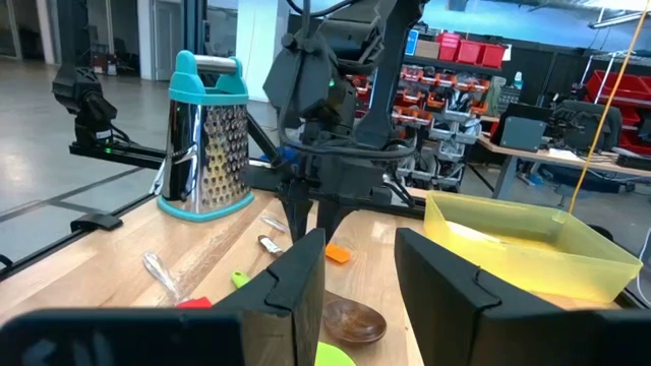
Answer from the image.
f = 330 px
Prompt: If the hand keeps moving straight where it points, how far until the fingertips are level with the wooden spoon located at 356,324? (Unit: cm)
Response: The wooden spoon located at 356,324: 16.4 cm.

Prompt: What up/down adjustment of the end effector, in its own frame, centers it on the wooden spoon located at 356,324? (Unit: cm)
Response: The gripper should go 19.3 cm down.

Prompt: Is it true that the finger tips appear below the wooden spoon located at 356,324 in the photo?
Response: No.

